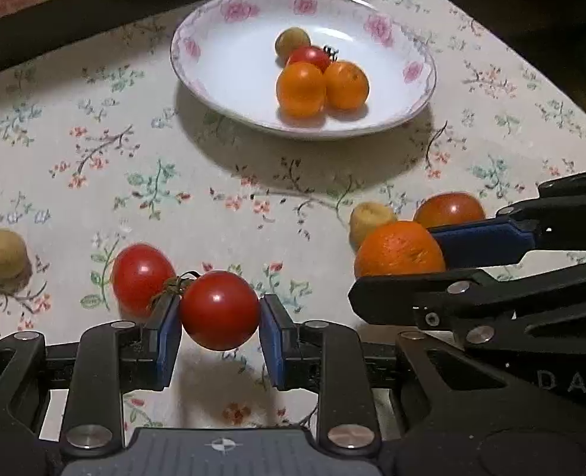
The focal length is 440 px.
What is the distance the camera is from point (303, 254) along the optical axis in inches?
9.13

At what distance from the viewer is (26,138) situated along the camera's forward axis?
25.5 centimetres

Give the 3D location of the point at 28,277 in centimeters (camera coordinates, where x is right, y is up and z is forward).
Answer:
(-13.5, -2.3, 20.1)

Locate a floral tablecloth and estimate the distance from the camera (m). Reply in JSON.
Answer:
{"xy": [117, 169], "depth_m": 0.249}

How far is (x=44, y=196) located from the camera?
0.23 meters

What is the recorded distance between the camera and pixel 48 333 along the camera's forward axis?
18.6cm

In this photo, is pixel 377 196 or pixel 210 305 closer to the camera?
pixel 210 305

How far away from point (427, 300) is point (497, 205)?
6.42 inches

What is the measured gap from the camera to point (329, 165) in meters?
0.27

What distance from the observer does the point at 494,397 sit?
7.1 centimetres

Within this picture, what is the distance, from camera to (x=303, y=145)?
0.27 m

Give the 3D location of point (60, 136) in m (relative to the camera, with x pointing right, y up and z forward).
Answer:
(-0.152, 0.066, 0.259)

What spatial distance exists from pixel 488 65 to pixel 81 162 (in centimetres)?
34.7

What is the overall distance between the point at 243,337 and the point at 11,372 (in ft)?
0.27

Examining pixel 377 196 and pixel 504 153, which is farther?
pixel 504 153

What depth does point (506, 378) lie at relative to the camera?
0.267 feet

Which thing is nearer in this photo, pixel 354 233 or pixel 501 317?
pixel 501 317

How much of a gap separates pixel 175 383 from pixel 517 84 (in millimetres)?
362
